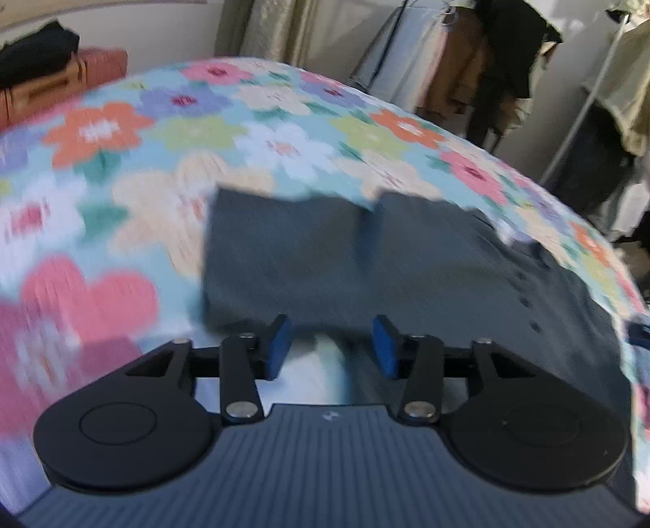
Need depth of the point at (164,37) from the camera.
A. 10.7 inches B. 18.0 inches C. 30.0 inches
C. 30.0 inches
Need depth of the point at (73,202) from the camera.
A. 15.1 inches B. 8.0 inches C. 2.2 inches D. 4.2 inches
B. 8.0 inches
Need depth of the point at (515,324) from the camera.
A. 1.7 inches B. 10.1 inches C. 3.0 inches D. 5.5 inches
B. 10.1 inches
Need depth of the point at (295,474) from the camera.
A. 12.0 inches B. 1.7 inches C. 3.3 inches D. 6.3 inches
B. 1.7 inches
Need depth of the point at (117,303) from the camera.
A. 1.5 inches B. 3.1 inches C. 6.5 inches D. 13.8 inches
C. 6.5 inches
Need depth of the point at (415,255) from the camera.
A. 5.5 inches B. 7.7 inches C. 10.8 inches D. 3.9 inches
C. 10.8 inches
